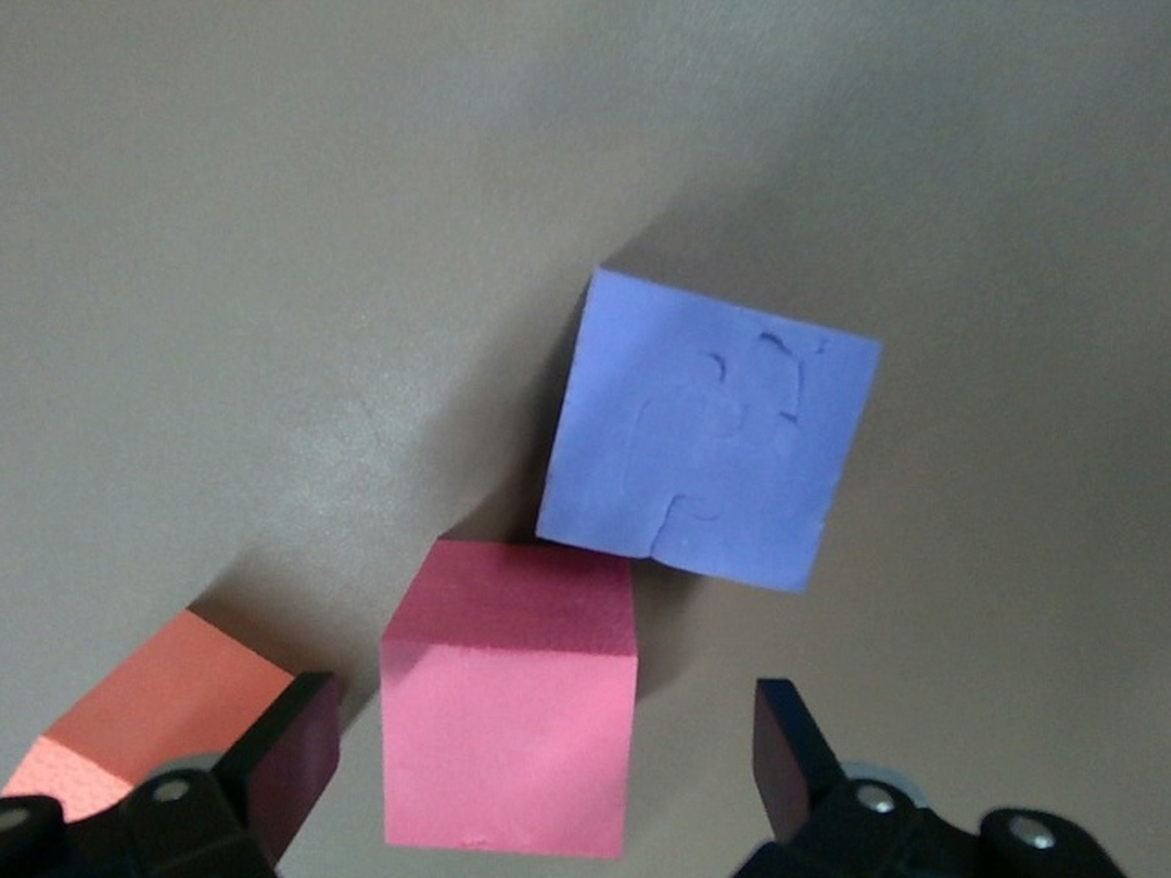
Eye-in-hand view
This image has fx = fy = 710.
For the loose purple cube, is its width over 2 in? (Y/N)
Y
Say the depth of the loose purple cube. (in inches) Roughly is fine. Reply in plain English.
The distance between the lens and the loose purple cube is 6 in.
